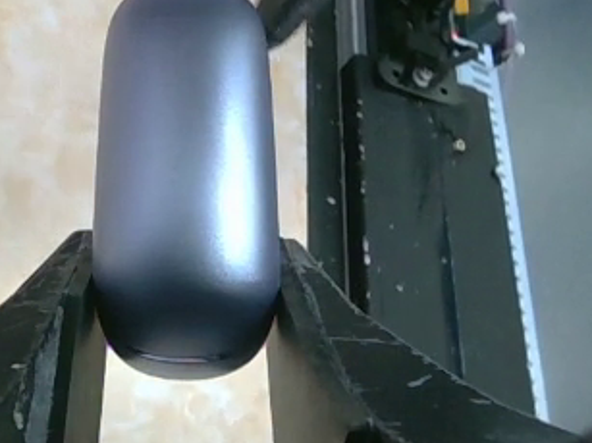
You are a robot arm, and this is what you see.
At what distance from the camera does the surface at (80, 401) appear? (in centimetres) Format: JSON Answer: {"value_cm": 11.9}
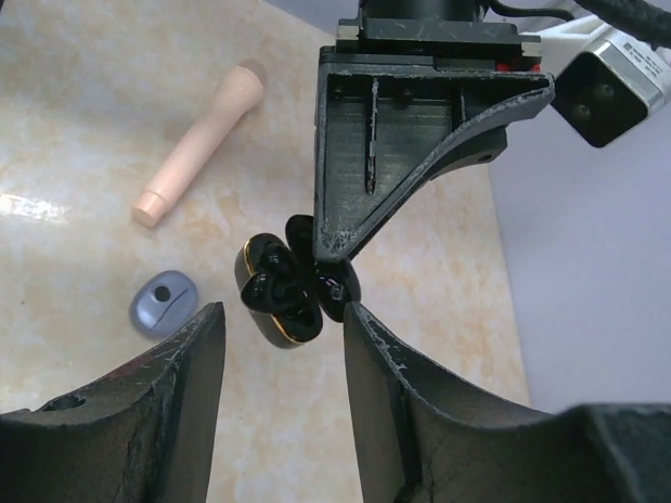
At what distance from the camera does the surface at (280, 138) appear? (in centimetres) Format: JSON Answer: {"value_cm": 56.3}
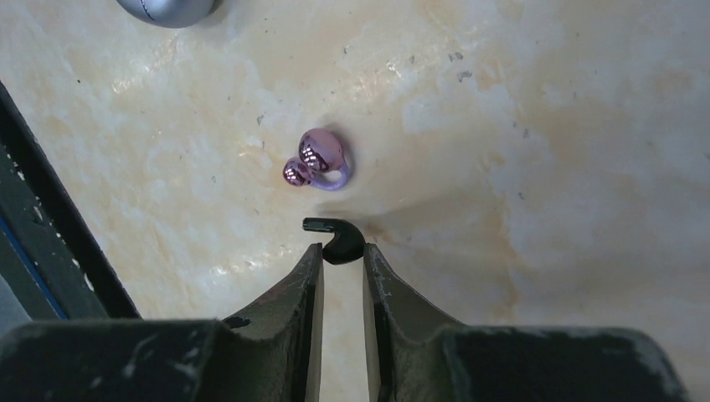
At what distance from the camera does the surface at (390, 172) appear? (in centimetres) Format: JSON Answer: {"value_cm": 14.6}
